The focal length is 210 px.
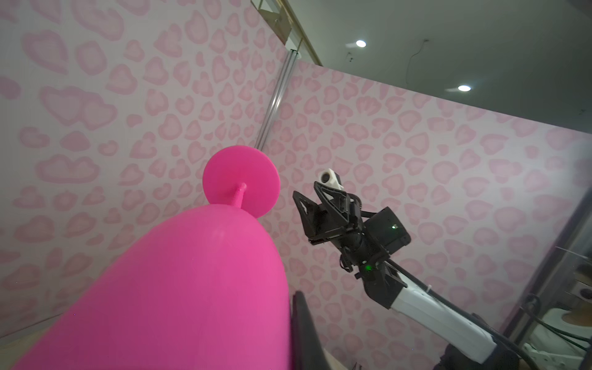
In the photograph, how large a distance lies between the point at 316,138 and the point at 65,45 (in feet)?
2.365

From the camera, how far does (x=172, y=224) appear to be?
0.255ft

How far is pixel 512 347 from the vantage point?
0.343 meters

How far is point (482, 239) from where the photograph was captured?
639 millimetres

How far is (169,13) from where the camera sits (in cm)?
49.8

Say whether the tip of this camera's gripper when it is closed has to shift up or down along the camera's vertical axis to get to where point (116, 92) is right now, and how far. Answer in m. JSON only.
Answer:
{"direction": "up", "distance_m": 0.249}

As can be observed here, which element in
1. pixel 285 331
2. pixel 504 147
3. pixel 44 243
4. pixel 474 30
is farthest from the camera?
pixel 474 30

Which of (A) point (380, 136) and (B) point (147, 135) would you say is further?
(A) point (380, 136)

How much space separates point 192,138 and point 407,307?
2.324 ft

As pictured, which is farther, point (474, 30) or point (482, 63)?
point (482, 63)

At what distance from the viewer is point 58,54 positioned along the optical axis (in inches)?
14.98

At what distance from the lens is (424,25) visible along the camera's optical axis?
1.895m

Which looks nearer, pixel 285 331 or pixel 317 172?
pixel 285 331

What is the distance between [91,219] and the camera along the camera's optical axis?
20.78 inches

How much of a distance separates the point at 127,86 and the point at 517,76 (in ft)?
10.228

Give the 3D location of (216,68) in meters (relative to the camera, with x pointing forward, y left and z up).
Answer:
(0.653, 0.226, 0.344)

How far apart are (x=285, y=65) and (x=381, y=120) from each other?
457mm

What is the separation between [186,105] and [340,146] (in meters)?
0.561

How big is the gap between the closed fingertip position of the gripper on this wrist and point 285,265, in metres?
0.877

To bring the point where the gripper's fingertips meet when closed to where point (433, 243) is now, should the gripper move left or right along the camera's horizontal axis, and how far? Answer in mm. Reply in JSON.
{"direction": "right", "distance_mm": 490}

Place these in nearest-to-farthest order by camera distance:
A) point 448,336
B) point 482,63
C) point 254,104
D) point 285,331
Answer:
point 285,331, point 448,336, point 254,104, point 482,63

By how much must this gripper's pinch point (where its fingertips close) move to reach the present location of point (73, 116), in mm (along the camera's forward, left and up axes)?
(334, 444, 184)

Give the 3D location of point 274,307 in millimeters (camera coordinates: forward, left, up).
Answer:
(68, 4, -38)

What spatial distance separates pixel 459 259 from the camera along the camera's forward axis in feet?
2.175

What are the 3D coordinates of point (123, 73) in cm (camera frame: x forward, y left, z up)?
(47.1, 37.4, 23.8)

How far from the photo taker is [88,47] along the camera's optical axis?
410 mm

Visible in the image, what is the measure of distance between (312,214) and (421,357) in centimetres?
71.8
